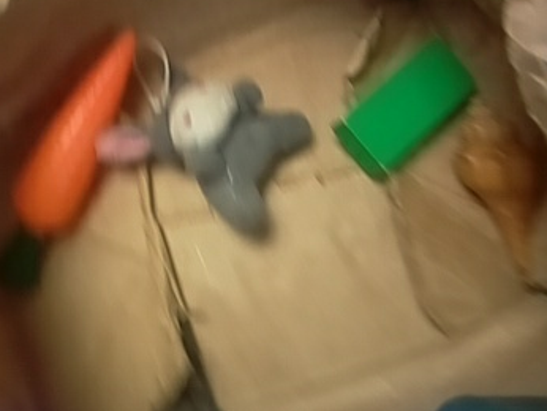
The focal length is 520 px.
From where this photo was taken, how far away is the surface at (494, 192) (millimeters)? 231 mm
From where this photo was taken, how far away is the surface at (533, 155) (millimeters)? 228 mm
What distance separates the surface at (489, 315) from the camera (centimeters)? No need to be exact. 23 cm
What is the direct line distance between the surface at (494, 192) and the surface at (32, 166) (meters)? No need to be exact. 0.20 m
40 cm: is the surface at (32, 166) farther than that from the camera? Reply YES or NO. NO
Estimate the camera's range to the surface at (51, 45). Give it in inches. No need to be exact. 9 in
